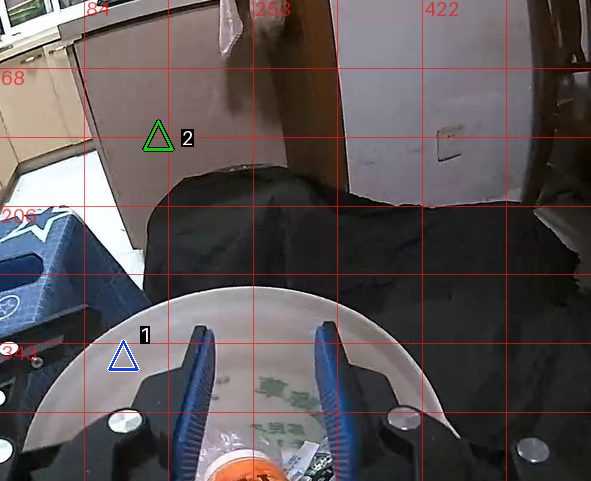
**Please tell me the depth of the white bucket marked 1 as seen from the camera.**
Roughly 27.7cm.

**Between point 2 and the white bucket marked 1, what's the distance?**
My estimate is 92.4cm.

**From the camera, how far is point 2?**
Depth: 109.1cm.

